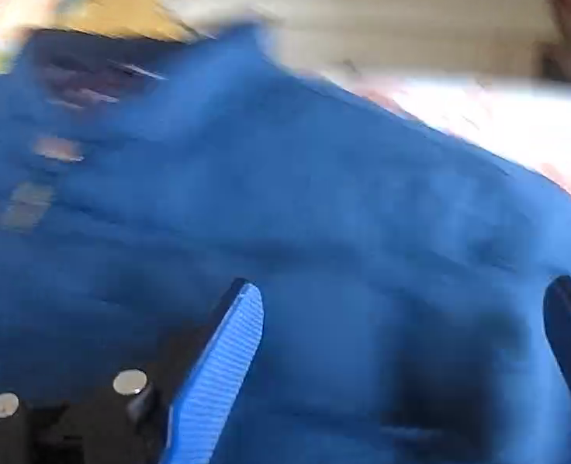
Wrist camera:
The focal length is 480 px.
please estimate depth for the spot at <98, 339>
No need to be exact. 17 centimeters
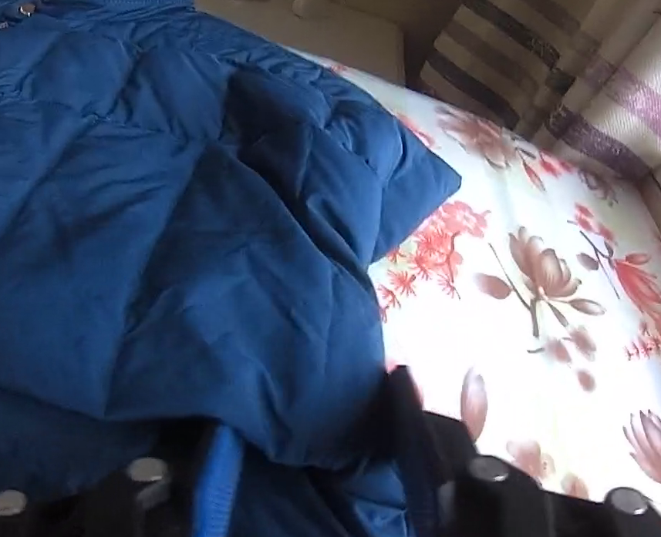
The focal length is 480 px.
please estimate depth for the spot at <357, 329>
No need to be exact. 13 centimeters
